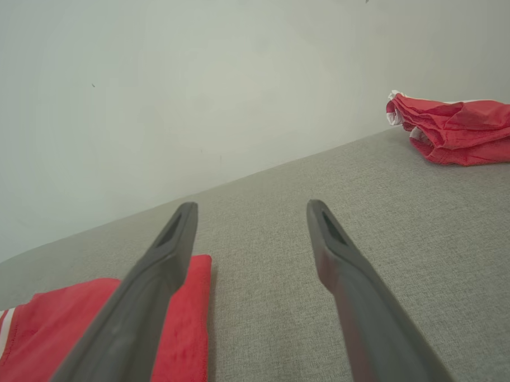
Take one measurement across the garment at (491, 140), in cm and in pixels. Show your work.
Physical span ≈ 6.3 cm
Endpoints: (489, 163), (495, 101)
Span in the image = √((495 − 489)² + (163 − 101)²) = 62 px
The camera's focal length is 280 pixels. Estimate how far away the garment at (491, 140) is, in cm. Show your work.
Distance = focal length × physical span ÷ span in the image = 280 × 6.3 ÷ 62 = 28.5 cm
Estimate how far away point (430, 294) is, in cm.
18.7
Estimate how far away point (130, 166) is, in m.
0.66
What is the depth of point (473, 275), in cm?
18.8
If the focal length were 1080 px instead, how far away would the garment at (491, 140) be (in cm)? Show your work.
Distance = focal length × physical span ÷ span in the image = 1080 × 6.3 ÷ 62 = 109.7 cm
